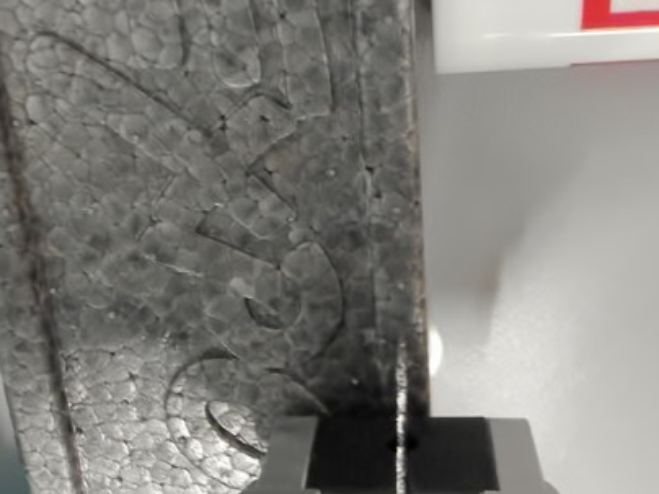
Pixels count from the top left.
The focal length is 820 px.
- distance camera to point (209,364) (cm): 10.3
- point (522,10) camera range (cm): 9.7
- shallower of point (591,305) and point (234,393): point (234,393)
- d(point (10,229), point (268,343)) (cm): 3.1
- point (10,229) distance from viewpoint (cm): 9.5
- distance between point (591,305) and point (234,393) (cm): 5.7
